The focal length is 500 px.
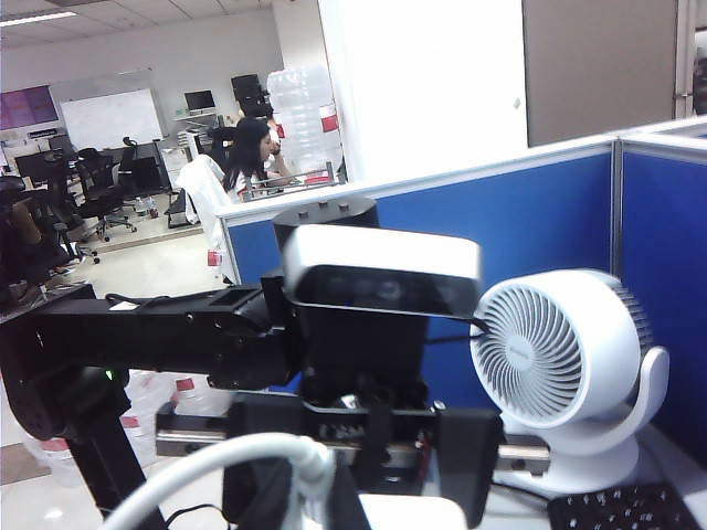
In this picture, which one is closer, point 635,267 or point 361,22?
point 635,267

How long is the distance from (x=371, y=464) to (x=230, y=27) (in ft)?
17.780

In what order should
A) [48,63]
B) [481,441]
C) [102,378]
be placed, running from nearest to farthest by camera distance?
[481,441], [102,378], [48,63]

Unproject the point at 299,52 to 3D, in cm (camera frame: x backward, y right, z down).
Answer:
(-495.2, -58.9, -207.2)

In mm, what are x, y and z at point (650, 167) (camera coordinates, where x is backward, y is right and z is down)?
(-695, 399, -132)

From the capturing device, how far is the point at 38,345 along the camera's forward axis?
0.423m

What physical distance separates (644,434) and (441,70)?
1.258 m

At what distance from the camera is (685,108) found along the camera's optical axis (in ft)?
5.360

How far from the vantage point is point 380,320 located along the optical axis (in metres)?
0.216

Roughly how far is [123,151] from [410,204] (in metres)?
4.954

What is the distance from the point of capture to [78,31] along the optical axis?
4.648 metres

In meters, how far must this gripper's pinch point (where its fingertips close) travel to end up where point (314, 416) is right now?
0.126

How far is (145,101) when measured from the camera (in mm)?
4907

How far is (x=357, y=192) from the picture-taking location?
0.712m

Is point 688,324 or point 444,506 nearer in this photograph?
point 444,506

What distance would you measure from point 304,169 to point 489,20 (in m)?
0.806

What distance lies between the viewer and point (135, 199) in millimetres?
4957

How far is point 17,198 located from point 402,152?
2.972 m

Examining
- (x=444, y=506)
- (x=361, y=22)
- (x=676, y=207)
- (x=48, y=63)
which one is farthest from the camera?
(x=48, y=63)

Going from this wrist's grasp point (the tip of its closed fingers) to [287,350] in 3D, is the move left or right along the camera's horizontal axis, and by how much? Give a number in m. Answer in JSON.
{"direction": "left", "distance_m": 0.036}

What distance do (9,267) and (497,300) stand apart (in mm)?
3501

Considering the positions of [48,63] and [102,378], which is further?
[48,63]

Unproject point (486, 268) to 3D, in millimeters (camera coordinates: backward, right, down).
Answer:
(-777, 196, 9)

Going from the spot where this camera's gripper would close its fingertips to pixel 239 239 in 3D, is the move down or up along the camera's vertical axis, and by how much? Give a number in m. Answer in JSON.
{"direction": "up", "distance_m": 0.069}

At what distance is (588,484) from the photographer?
65.8cm

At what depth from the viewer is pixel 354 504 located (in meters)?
0.080

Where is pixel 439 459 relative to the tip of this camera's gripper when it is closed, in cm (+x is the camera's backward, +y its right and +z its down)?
(-10.0, 4.0, 3.9)
